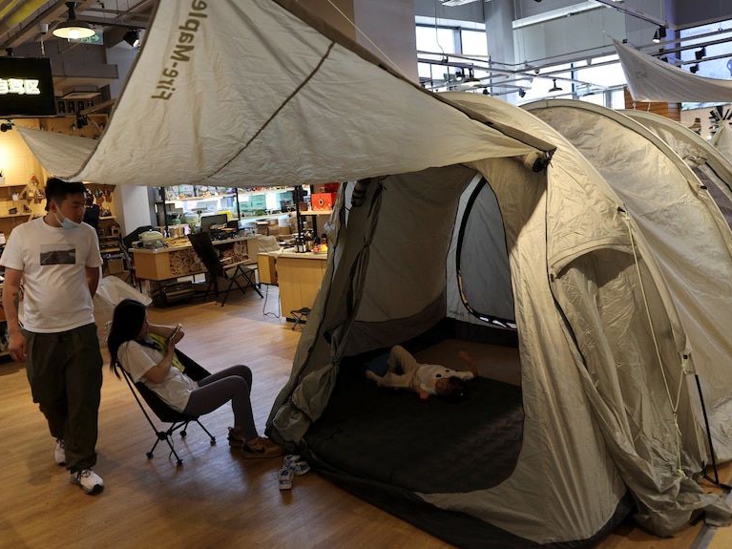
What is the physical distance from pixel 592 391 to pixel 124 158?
6.64 feet

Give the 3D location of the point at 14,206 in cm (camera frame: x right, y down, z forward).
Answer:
(-541, -104, 976)

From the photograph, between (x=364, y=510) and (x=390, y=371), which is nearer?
(x=364, y=510)

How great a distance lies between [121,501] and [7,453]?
1.20 m

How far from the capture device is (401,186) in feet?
14.3

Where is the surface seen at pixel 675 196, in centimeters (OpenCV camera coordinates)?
(182, -46, 381)

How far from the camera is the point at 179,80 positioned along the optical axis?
1754 millimetres

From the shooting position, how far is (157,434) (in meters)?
3.63

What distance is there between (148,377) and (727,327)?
326 centimetres

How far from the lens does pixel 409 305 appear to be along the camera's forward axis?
4.95 meters

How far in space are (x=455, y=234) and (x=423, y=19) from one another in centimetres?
836

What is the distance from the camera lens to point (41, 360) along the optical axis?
3.22m

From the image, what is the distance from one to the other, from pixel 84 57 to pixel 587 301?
955 centimetres

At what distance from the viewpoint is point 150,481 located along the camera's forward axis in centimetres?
340

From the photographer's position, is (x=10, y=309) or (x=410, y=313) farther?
(x=410, y=313)

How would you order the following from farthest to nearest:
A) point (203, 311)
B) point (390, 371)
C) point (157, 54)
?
point (203, 311), point (390, 371), point (157, 54)

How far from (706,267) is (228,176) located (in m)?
2.85

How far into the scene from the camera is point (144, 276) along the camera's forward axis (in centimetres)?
822

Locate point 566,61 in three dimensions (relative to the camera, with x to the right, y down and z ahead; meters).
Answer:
(3.45, -3.67, 11.08)

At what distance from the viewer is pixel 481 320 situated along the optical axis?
5304mm

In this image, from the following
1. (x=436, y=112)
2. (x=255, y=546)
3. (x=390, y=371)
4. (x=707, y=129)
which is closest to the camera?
(x=436, y=112)

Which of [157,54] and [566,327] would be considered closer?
[157,54]

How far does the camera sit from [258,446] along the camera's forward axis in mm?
3579
